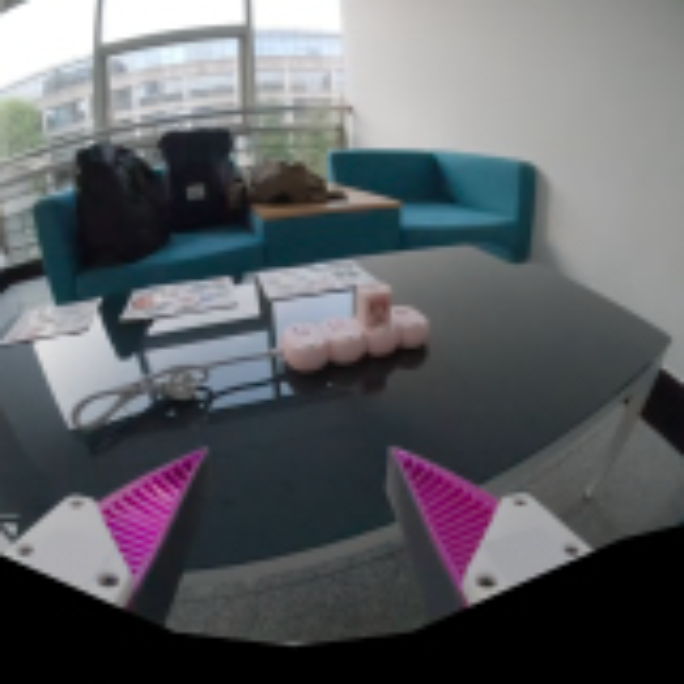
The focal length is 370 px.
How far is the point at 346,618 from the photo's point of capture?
77.7 cm

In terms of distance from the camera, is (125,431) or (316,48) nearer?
(125,431)

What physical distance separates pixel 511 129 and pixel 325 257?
3.595ft

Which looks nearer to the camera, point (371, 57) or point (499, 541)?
point (499, 541)

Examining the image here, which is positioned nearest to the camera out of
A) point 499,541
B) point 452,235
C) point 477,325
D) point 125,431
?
point 499,541

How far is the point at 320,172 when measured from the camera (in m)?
3.06

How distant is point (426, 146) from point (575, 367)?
6.445 ft

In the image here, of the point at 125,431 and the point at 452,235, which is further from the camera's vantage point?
the point at 452,235

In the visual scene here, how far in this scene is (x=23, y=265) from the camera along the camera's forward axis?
2.29m

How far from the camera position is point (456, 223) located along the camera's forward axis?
4.325 ft

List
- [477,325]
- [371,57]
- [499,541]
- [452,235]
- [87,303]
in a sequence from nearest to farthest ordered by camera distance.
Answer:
[499,541] < [477,325] < [87,303] < [452,235] < [371,57]

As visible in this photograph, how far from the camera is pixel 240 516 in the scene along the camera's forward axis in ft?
0.86

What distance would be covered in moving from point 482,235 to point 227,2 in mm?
2980

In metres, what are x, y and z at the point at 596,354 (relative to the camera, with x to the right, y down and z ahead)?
(0.382, 0.029, 0.452)

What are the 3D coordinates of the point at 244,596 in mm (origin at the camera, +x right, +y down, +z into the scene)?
(-240, 722, 826)

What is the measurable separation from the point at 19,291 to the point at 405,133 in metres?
3.16

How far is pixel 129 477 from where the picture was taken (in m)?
0.28

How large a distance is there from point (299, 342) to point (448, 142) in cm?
185.1

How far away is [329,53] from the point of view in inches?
101.25

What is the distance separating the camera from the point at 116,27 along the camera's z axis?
180.0 centimetres

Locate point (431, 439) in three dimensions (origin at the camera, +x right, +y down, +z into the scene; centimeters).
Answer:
(8.7, 9.4, 34.3)

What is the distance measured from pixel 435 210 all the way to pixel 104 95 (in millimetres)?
2826

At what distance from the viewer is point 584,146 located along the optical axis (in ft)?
3.35
